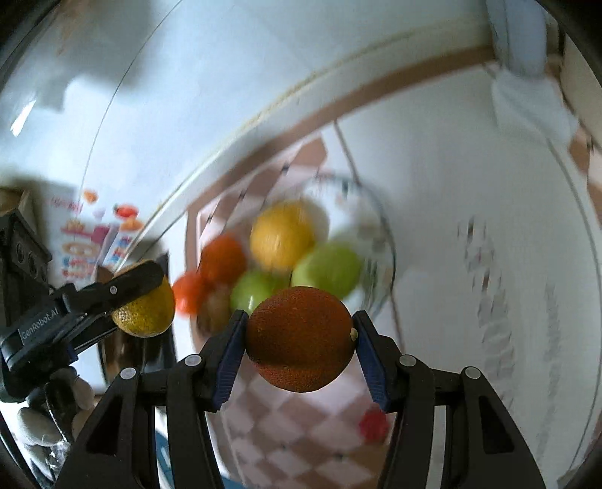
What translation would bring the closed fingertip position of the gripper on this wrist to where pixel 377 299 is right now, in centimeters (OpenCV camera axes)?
(6.1, -0.2, 4.7)

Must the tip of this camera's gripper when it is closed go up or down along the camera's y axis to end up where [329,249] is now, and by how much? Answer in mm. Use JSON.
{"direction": "up", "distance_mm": 41}

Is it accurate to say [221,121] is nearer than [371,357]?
No

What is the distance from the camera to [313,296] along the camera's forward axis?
0.106 metres

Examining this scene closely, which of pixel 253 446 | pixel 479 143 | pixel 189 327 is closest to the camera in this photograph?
pixel 479 143

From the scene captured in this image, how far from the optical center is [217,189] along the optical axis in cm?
37.6

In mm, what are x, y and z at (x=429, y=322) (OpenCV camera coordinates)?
(112, 57, 172)

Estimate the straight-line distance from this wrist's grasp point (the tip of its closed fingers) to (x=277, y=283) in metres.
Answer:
0.094

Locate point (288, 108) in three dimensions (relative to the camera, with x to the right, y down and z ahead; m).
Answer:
(-0.015, -0.196, 0.264)

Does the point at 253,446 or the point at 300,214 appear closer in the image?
the point at 300,214

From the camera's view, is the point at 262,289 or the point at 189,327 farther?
the point at 189,327

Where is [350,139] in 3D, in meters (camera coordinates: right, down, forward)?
(0.059, -0.135, 0.241)

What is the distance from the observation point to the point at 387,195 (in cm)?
20.9

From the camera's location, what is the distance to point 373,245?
7.75 inches

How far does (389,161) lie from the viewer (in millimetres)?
212

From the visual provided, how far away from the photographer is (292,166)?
0.934 feet

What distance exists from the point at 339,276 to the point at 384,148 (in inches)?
5.85

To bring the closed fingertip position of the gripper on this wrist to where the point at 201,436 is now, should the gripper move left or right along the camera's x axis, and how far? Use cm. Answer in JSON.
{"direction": "left", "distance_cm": 2.6}

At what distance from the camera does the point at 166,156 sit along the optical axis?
302 mm

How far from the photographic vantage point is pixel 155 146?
10.76 inches

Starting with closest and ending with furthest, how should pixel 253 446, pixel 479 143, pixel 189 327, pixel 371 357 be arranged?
1. pixel 371 357
2. pixel 479 143
3. pixel 253 446
4. pixel 189 327

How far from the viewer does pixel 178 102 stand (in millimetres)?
217

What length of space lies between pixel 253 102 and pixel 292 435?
432 mm

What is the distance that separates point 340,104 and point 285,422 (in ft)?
1.356

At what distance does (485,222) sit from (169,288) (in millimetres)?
260

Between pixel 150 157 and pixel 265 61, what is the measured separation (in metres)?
0.228

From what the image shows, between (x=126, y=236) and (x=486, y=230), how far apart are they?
708 millimetres
